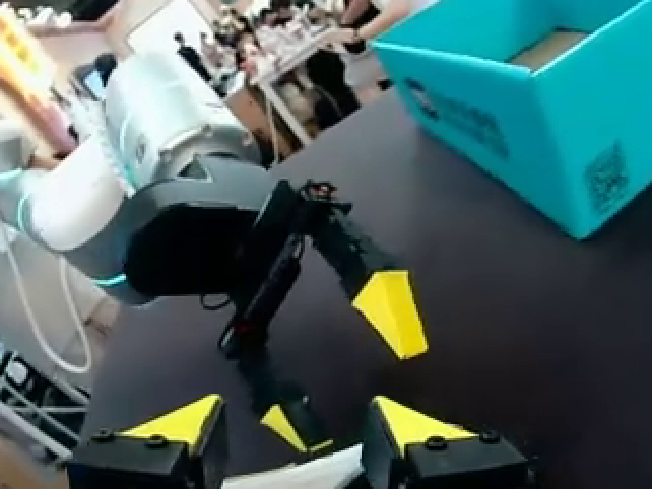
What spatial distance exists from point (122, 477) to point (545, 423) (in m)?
0.234

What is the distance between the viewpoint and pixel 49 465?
158.4cm

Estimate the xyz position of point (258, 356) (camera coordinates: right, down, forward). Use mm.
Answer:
(-43, 72, 266)

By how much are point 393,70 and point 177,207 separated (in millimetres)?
392

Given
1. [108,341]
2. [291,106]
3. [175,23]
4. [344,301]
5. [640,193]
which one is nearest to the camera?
[640,193]

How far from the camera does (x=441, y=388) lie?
27.9 cm

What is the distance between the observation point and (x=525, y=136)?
0.279m

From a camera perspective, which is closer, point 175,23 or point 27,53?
point 27,53

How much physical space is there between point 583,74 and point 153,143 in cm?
29.6

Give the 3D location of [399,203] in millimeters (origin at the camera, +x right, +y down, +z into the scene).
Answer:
(83, -46, 480)

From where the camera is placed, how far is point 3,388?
1.485 metres

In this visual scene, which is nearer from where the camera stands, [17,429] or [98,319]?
[98,319]

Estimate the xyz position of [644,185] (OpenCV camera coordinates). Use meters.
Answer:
(0.258, -0.047, 0.272)

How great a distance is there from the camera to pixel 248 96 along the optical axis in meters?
2.457

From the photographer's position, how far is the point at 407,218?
0.450 meters

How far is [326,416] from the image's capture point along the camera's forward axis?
318 mm

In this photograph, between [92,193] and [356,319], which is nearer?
[92,193]

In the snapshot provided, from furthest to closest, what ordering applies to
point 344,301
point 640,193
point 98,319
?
point 98,319
point 344,301
point 640,193

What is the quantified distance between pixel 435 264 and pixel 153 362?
406 mm

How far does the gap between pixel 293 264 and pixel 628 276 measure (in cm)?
23.0

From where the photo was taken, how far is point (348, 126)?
762 mm

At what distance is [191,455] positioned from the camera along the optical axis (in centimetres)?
7.9

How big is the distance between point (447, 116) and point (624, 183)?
0.682ft
